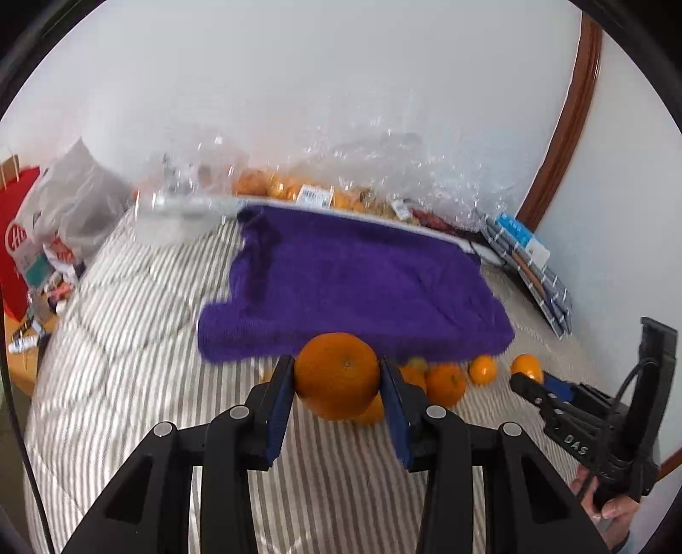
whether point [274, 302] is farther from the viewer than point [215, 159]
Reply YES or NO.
NO.
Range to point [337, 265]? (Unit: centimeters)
33.4
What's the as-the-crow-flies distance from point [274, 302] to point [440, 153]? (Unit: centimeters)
49.6
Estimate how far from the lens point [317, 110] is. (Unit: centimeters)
39.7
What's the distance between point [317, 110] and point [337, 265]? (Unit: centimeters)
31.3
